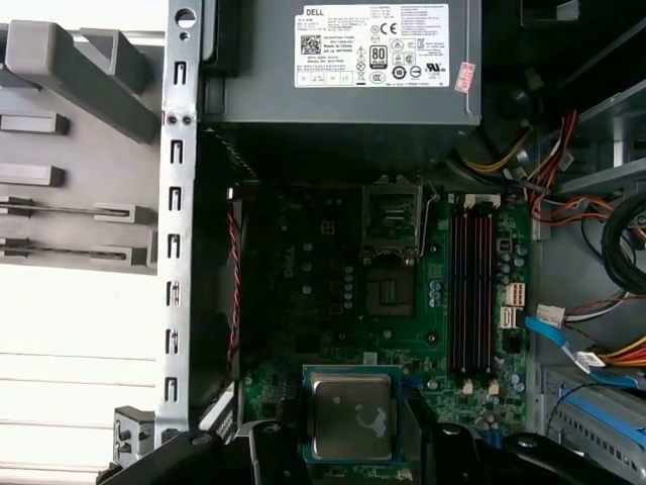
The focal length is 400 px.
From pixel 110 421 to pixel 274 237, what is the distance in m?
0.227

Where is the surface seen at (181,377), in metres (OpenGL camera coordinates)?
(-0.065, -0.060, -0.183)

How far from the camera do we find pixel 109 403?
0.361 metres

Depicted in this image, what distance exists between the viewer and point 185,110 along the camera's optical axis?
0.186m

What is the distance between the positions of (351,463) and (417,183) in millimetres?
227

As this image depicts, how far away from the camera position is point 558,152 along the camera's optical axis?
29.4cm

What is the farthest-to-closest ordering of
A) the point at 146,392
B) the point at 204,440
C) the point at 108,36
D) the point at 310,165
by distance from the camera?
the point at 146,392, the point at 108,36, the point at 310,165, the point at 204,440

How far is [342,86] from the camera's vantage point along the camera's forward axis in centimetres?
20.0

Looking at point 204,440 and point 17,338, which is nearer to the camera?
point 204,440

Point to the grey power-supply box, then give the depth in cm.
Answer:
[344, 61], 20.0 cm

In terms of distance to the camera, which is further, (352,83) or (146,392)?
(146,392)

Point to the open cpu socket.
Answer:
[388,292]

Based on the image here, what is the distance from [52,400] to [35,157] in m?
0.223

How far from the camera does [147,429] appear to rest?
0.225 metres

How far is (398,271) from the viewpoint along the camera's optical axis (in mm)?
334

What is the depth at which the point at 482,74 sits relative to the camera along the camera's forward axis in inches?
13.62

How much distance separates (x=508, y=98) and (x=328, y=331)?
25.6cm

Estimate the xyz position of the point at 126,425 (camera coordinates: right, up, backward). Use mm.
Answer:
(-113, -102, -227)

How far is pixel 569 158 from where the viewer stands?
1.010ft
